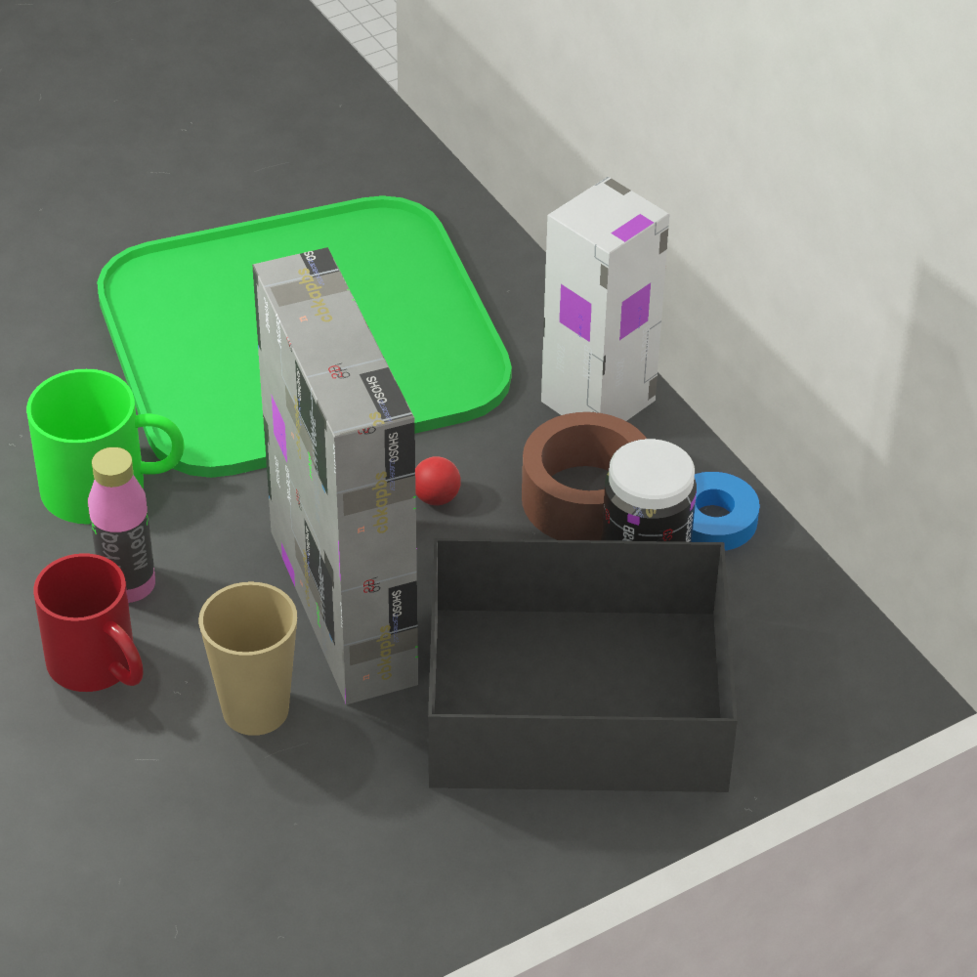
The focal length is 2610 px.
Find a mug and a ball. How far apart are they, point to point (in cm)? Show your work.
Mug: at (86, 623), depth ≈ 193.4 cm
Ball: at (437, 481), depth ≈ 210.3 cm
Gap across the image ≈ 27.8 cm
Depth gap = 210.3 - 193.4 = 16.9 cm
Distance = √(gap across the image² + depth gap²) = √(27.8² + 16.9²) = 32.5 cm
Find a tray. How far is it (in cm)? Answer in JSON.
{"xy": [210, 326], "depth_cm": 227.8}
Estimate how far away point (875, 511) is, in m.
2.468
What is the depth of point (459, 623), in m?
2.037
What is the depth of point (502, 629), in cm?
203.3
